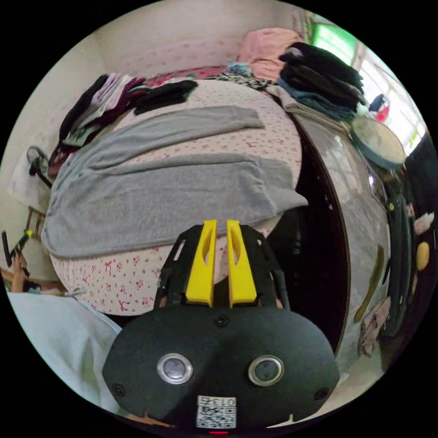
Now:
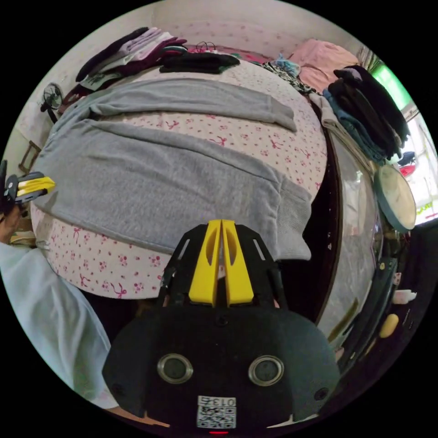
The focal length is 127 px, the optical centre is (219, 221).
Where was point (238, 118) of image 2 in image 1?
[214, 134]
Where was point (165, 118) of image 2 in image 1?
[157, 153]
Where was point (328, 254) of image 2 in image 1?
[332, 213]
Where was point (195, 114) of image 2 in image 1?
[179, 143]
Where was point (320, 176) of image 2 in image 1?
[298, 154]
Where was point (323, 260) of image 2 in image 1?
[330, 221]
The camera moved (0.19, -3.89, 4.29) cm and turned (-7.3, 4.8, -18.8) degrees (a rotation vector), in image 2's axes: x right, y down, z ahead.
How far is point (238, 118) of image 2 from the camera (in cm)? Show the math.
Match in image 1: (214, 134)
Lens distortion: too large to triangulate
Depth by eye ≈ 24.9 cm
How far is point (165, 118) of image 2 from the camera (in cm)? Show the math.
Match in image 1: (157, 153)
Lens distortion: too large to triangulate
Depth by eye ≈ 22.6 cm
